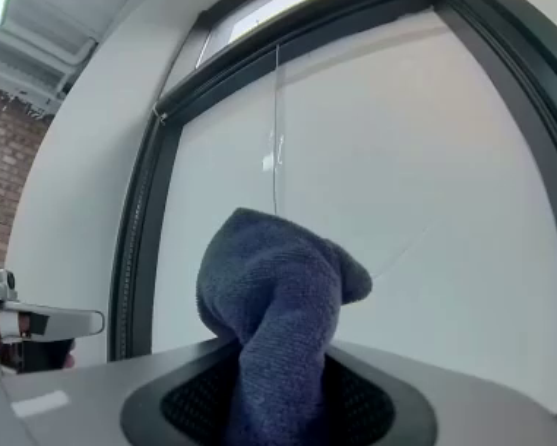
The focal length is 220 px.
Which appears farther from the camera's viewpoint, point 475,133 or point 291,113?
point 291,113

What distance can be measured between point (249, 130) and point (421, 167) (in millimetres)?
368

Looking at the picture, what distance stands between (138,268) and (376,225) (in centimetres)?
55.3

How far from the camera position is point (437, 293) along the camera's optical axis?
21.8 cm

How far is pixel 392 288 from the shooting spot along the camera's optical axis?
9.80 inches

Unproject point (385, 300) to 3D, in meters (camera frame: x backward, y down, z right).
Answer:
(-0.249, 0.095, 0.132)

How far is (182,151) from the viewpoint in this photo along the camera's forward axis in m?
0.648

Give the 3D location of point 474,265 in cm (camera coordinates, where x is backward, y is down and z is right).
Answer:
(-20.4, 4.6, 22.6)

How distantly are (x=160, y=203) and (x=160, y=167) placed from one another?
11.2 centimetres

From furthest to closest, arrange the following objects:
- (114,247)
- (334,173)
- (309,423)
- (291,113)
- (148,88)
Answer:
(148,88), (114,247), (291,113), (334,173), (309,423)

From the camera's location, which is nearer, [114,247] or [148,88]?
[114,247]

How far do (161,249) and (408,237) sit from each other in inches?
22.40

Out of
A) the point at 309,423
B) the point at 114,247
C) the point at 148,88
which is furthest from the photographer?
the point at 148,88

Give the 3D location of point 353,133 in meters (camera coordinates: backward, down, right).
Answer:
(-0.343, -0.147, 0.122)

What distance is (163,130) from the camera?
2.081 feet

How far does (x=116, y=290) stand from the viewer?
48.1 centimetres

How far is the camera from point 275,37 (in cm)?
41.4

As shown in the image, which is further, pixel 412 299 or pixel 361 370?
pixel 412 299

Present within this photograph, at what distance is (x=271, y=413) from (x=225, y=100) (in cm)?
69.9

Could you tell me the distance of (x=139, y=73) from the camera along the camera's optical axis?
0.658 meters

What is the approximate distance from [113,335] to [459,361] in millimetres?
685

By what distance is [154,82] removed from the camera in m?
0.711

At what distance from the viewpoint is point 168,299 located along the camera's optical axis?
48.3 centimetres
